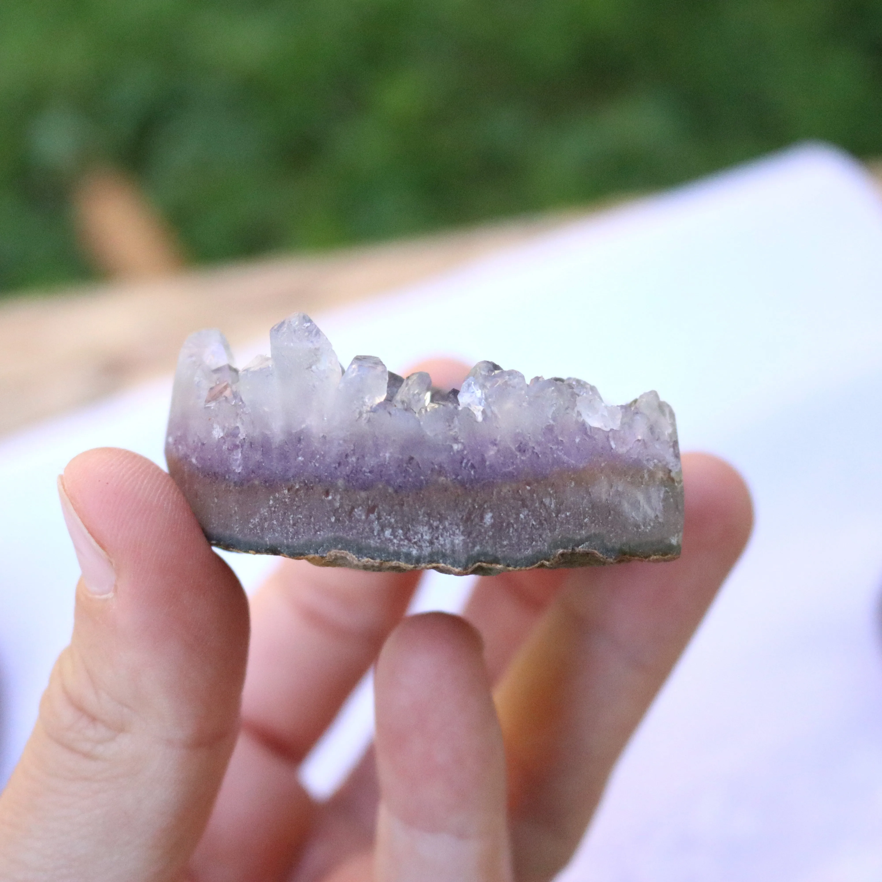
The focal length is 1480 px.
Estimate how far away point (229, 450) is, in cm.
18.8
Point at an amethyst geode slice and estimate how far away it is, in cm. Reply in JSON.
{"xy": [416, 462], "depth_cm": 18.2}
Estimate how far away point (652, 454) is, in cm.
18.7
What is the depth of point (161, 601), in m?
0.196
